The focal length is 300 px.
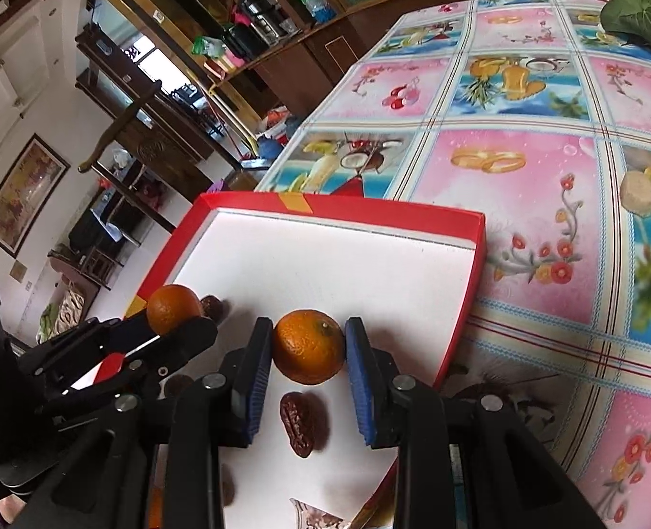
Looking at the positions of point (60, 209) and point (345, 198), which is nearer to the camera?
point (345, 198)

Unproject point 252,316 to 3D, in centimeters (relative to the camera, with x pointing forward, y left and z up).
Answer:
(18.6, 4.7, -3.4)

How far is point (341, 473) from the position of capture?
0.354ft

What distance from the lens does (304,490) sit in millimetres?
109

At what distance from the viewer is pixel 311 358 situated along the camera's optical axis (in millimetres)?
111

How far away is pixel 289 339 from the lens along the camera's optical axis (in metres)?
0.113

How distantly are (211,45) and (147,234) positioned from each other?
2.429 metres

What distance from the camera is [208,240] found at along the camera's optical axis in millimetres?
268

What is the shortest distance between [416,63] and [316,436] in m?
0.366

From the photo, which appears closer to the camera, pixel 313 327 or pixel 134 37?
pixel 313 327

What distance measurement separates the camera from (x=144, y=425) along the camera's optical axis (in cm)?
6.0

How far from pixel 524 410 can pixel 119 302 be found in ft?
10.574

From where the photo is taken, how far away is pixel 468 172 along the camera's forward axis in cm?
16.6

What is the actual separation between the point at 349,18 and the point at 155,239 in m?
2.722

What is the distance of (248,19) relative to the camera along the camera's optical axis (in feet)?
3.962

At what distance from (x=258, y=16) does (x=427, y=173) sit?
1708mm

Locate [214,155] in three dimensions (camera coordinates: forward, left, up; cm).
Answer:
(318.2, 131.3, 129.5)

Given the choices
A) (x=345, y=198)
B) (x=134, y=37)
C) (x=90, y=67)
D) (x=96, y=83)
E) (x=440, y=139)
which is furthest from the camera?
(x=134, y=37)

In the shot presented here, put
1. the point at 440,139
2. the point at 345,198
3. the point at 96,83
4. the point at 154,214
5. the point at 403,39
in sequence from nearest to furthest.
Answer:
1. the point at 345,198
2. the point at 440,139
3. the point at 403,39
4. the point at 154,214
5. the point at 96,83

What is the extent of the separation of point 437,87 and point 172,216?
3.158 metres

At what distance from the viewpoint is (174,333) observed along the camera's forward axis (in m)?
0.127

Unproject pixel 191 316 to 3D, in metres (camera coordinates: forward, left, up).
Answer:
(0.139, 0.068, -0.027)
